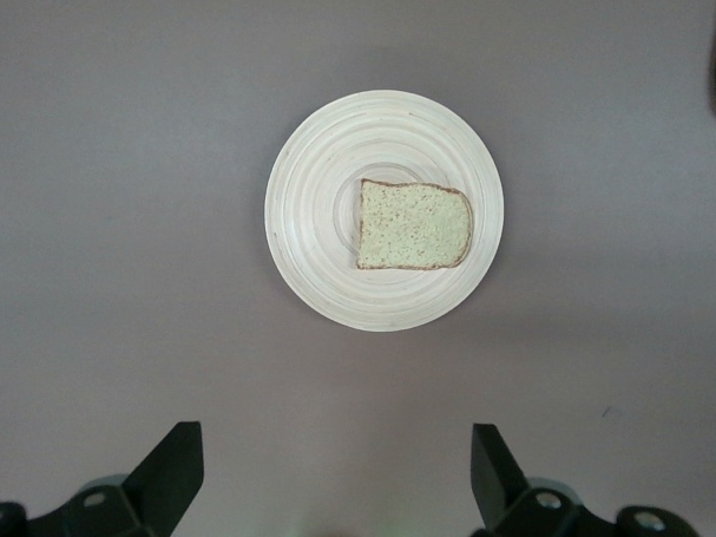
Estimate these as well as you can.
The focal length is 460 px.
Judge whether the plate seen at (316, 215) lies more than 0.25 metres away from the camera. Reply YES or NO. YES
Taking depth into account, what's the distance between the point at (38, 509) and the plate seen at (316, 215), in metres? ~0.645 metres
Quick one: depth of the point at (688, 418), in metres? ~0.647 metres
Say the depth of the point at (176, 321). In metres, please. ~0.658 metres
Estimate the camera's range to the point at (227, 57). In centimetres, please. ~59.7 centimetres
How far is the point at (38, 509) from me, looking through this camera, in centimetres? ~71.8 centimetres
